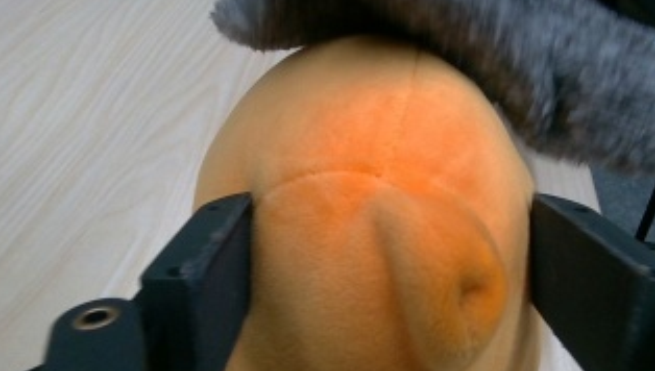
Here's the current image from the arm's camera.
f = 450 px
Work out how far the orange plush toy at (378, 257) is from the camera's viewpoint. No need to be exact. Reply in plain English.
The orange plush toy at (378, 257) sits about 8 cm away.
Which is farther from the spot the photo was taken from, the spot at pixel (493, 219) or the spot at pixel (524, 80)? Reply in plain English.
The spot at pixel (524, 80) lies farther out.
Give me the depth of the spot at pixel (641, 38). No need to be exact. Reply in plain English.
About 13 cm.
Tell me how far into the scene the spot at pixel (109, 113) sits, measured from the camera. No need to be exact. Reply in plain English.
Roughly 30 cm.
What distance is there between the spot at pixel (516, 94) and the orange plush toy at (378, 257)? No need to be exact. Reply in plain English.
It's about 7 cm.
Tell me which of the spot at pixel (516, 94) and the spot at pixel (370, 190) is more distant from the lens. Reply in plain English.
The spot at pixel (516, 94) is further.
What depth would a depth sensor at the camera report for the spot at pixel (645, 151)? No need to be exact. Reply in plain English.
Somewhere near 13 cm.
